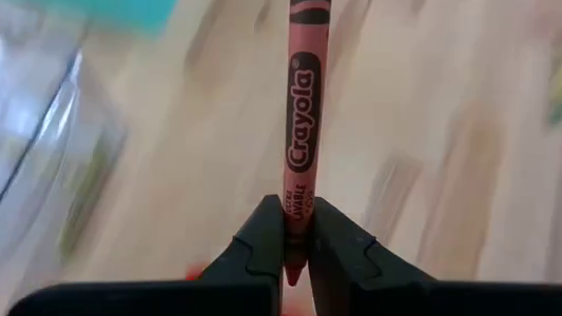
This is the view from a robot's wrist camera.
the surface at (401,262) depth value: 7 cm
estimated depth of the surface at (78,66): 28 cm
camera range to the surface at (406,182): 26 cm
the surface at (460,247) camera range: 25 cm
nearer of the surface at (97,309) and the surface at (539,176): The surface at (97,309)
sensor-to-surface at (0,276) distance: 24 cm
